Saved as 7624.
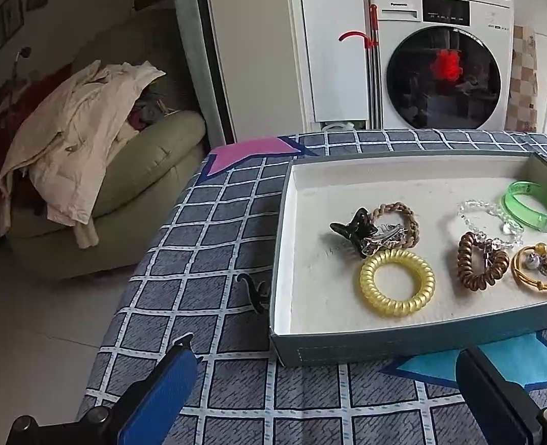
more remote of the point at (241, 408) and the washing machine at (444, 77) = washing machine at (444, 77)
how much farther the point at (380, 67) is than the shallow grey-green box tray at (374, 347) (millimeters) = 924
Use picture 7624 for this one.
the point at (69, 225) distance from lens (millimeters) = 823
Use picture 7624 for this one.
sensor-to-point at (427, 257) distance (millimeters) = 215
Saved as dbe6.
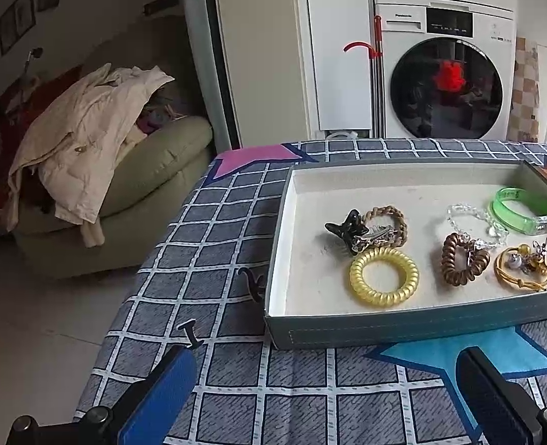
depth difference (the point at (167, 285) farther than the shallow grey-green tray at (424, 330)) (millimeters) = 108
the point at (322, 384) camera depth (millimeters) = 166
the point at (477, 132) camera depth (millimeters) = 1114
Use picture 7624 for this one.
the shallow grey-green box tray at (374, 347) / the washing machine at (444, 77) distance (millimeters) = 1252
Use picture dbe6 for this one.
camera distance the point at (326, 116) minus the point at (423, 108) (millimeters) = 186
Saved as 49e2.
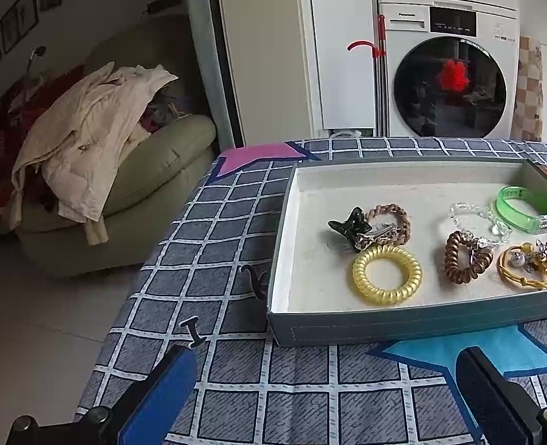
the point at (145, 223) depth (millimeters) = 956
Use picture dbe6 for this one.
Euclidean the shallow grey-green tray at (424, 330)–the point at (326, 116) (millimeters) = 1277
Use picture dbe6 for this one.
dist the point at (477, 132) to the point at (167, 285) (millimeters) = 1356
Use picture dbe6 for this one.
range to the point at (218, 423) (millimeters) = 158
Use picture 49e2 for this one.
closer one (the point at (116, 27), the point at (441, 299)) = point at (441, 299)
